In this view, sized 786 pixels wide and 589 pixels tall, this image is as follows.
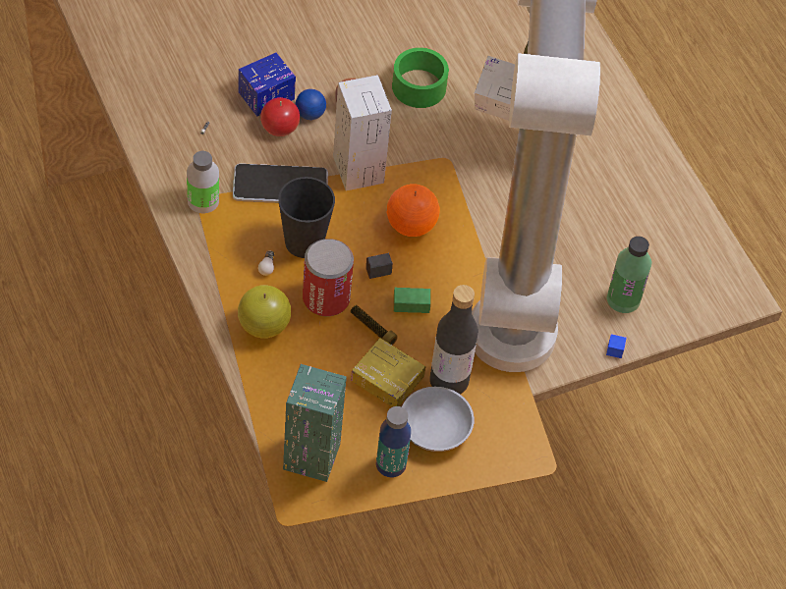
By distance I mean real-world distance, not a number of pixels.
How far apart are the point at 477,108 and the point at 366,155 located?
0.206 meters

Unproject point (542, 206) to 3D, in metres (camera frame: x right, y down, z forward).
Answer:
(0.212, -0.124, 2.870)

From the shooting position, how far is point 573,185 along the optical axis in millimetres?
3305

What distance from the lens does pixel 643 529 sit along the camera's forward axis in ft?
12.495

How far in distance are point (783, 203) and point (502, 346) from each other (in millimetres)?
1395

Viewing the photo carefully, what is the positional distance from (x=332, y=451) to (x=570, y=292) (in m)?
0.505

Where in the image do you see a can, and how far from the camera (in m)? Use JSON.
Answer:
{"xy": [327, 277], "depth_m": 3.036}

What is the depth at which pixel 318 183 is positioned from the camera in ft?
10.283

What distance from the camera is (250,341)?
10.138 feet

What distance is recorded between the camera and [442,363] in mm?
2993

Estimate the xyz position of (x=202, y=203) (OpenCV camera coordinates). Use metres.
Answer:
(-0.300, -0.143, 3.200)

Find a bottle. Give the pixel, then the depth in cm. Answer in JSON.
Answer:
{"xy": [393, 443], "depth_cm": 289.1}

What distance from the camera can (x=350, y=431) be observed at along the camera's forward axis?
301.1 cm

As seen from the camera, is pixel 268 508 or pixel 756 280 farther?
pixel 268 508

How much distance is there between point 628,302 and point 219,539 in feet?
3.304

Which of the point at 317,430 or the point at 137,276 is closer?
the point at 317,430

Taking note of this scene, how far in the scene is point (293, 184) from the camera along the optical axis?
313.3 centimetres

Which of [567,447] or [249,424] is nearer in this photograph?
[249,424]

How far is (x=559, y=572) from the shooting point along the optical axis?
12.288 ft
